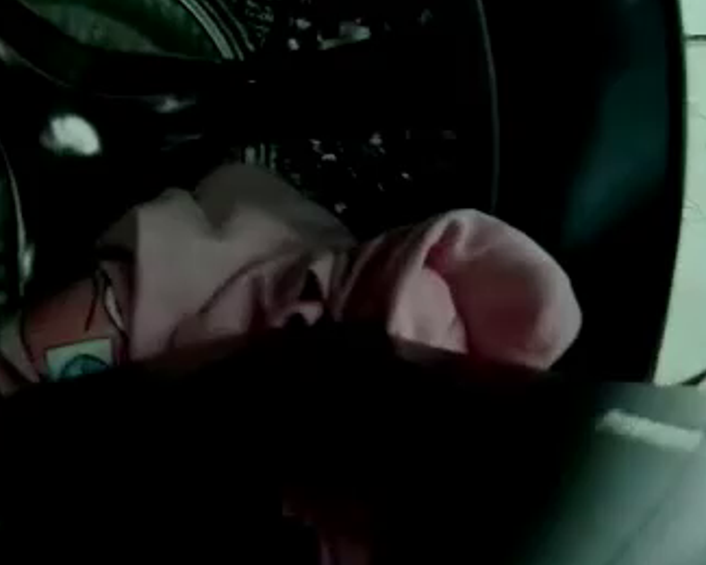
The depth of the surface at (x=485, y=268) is 130 millimeters.
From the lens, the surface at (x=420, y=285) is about 128 millimeters away.
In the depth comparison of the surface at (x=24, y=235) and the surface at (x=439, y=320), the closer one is the surface at (x=439, y=320).
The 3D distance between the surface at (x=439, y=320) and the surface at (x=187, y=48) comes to 444 millimeters.
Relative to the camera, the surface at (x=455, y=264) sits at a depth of 131 millimeters.
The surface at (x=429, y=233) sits 122 millimeters from the camera.
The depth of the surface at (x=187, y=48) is 321 millimeters.
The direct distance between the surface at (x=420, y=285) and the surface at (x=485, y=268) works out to 28 millimeters.
